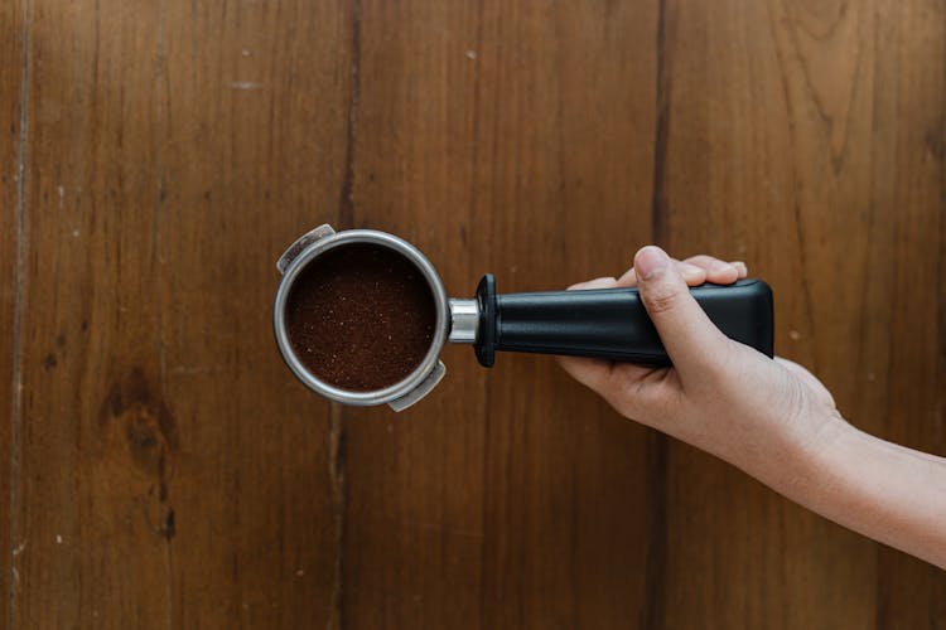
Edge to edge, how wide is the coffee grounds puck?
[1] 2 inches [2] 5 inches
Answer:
1
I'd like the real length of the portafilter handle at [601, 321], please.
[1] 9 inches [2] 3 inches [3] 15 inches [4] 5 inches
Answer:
4
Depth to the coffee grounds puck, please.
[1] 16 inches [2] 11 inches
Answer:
1
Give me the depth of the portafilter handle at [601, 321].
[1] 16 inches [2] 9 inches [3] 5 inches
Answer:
1
